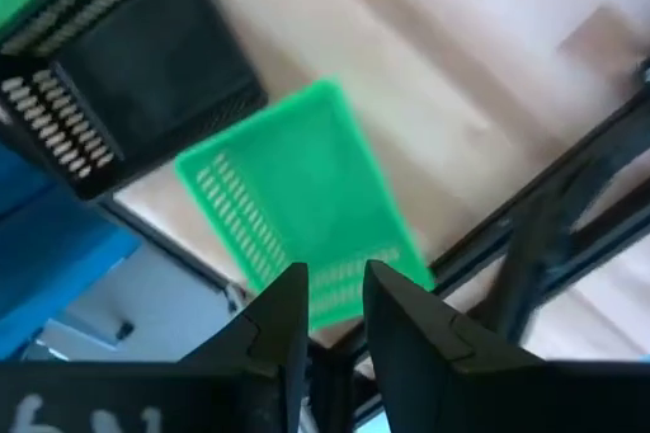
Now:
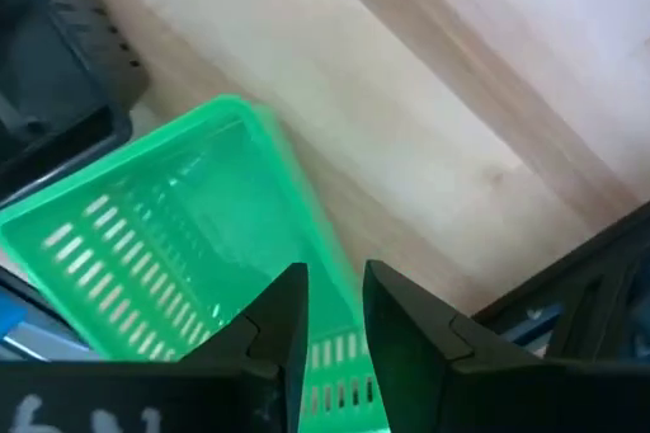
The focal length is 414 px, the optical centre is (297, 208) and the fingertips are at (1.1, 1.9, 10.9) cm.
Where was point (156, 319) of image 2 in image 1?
[259, 245]
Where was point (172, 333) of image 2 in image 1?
[268, 255]
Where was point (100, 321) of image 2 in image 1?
[232, 237]
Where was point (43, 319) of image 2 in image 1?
[149, 253]
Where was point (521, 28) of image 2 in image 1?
[485, 41]
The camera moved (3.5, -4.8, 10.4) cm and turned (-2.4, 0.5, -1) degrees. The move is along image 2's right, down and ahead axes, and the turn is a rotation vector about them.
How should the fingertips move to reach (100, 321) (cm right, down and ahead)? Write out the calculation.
In image 1: (232, 237)
Lens distortion: small
Without the rotation = (232, 237) rotated by (2.4, -0.5, 1) degrees = (228, 218)
Shift in x = 228 − 100 = 128 px
Pixels from centre = 228 − 297 = -69 px
Depth = (focal length × move right − pixels from centre × move ahead) ÷ shift = (414 × 3.5 − (-69) × 10.4) ÷ 128 = (1449 − (-717.6)) ÷ 128 = 2166.6 ÷ 128 = 16.9 cm
Right of the camera = (x − centre x) × depth ÷ focal length = (100 − 297) × 16.9 ÷ 414 = -8.0 cm
Down from the camera = (y − centre y) × depth ÷ focal length = (321 − 208) × 16.9 ÷ 414 = 4.6 cm
Offset = (right, down, depth) − fingertips = (-8.0, 4.6, 16.9) − (1.1, 1.9, 10.9) = (-9.1, 2.7, 6.0) cm
Between the fingers? no
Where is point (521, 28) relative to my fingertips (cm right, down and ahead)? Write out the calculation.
In image 1: (485, 41)
Lens distortion: small
Without the rotation = (485, 41) rotated by (2.4, -0.5, 1) degrees = (487, 25)
Shift in x = 487 − 521 = -34 px
Pixels from centre = 487 − 297 = 190 px
Depth = (focal length × move right − pixels from centre × move ahead) ÷ shift = (414 × 3.5 − 190 × 10.4) ÷ (-34) = (1449 − 1976) ÷ (-34) = -527 ÷ (-34) = 15.5 cm
Right of the camera = (x − centre x) × depth ÷ focal length = (521 − 297) × 15.5 ÷ 414 = 8.4 cm
Down from the camera = (y − centre y) × depth ÷ focal length = (28 − 208) × 15.5 ÷ 414 = -6.7 cm
Offset = (right, down, depth) − fingertips = (8.4, -6.7, 15.5) − (1.1, 1.9, 10.9) = (7.3, -8.6, 4.6) cm
Between the fingers? no
